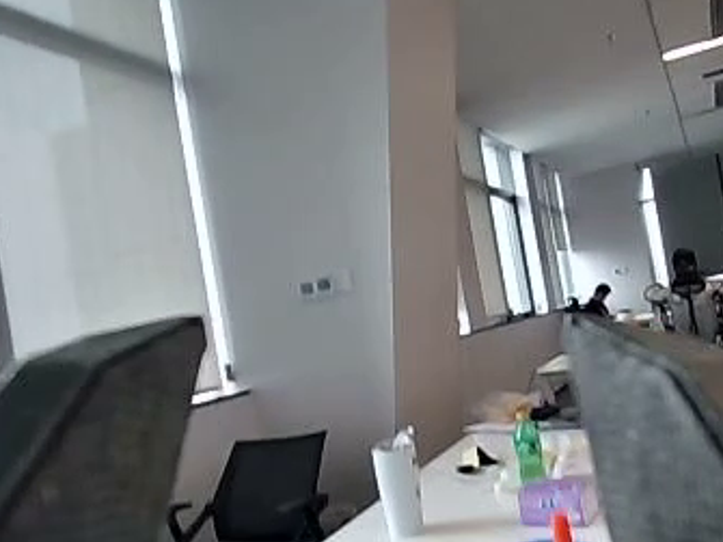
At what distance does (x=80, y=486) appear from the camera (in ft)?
0.223

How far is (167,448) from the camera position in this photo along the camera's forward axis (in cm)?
8.8

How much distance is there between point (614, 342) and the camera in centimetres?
8.3

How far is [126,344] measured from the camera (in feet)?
0.260

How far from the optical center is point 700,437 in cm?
6.6

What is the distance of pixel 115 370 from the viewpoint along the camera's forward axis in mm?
75

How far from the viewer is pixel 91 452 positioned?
70mm

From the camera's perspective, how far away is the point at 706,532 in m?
0.066

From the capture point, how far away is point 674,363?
7.3 centimetres
